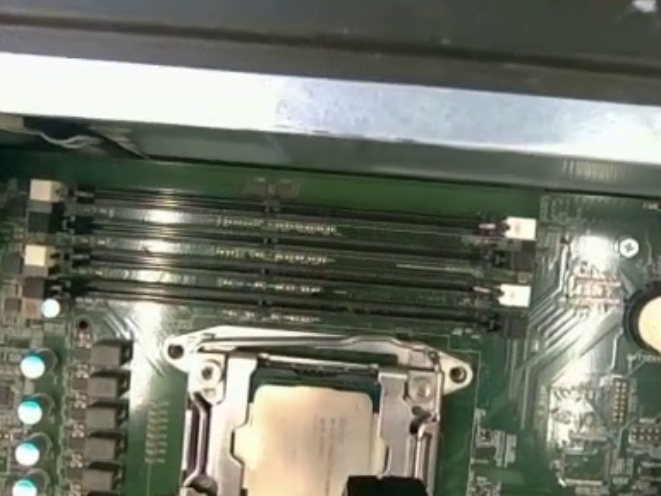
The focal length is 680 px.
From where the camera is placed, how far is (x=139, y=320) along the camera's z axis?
0.230 metres

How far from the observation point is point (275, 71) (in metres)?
0.077

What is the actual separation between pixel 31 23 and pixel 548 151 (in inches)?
2.39

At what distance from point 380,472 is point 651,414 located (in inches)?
3.72

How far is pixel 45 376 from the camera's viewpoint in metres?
0.231

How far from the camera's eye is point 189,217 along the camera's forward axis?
0.748 feet

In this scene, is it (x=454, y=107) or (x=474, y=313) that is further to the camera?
(x=474, y=313)

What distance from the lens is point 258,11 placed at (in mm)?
77

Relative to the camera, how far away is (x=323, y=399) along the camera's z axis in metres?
0.222

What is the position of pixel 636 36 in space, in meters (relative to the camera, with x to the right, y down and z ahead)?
(0.034, -0.024, 0.076)

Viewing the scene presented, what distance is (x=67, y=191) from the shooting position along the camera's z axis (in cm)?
21.9

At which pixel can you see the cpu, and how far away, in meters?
[316,443], 0.222 meters

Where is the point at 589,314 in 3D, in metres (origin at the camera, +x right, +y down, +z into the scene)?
(0.087, 0.023, 0.228)

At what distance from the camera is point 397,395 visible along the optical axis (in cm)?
22.3

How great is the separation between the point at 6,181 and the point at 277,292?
0.327ft

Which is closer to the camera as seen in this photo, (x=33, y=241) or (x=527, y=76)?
(x=527, y=76)

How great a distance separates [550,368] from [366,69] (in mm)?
178
